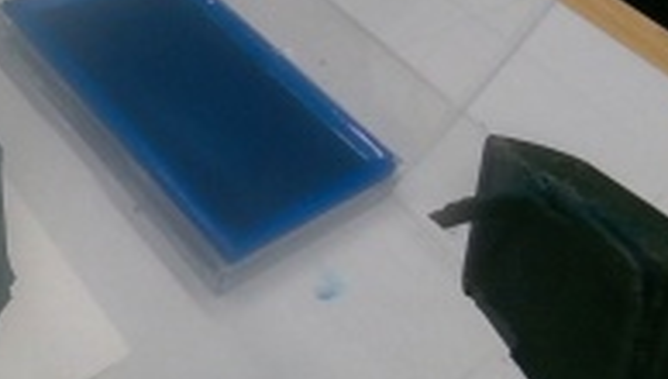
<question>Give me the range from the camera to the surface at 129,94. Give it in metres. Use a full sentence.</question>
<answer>The surface at 129,94 is at a depth of 0.248 metres.</answer>
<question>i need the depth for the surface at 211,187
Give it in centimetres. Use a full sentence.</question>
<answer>The surface at 211,187 has a depth from the camera of 23.3 centimetres.</answer>
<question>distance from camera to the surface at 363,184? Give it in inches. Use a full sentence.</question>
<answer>The surface at 363,184 appears at a camera distance of 10.3 inches.</answer>
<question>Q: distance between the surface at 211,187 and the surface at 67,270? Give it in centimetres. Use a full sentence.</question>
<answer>The straight-line distance between the surface at 211,187 and the surface at 67,270 is 5.2 centimetres.</answer>
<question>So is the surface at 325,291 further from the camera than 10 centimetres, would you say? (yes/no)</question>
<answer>Yes.</answer>
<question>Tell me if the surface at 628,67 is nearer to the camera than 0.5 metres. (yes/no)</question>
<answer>Yes.</answer>
